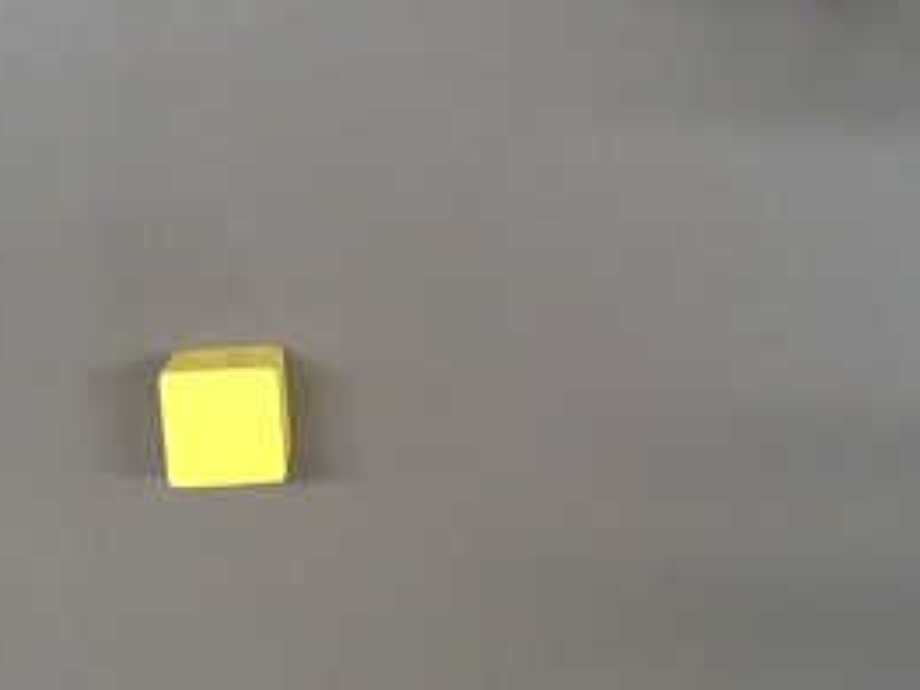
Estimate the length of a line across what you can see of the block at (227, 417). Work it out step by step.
Real size ~ 5.5 cm
Endpoints: (158, 422), (290, 413)
Size in the image = sqrt((290 - 158)**2 + (422 - 413)**2) = 132 px
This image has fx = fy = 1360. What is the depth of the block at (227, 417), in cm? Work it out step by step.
Distance = focal length * real size / size in the image = 1360 * 5.5 / 132 = 56.7 cm
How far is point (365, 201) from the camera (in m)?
0.591
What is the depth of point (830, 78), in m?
0.576
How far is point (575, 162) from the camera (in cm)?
58.5
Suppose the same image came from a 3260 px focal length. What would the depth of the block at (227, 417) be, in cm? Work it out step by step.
Distance = focal length * real size / size in the image = 3260 * 5.5 / 132 = 135.8 cm
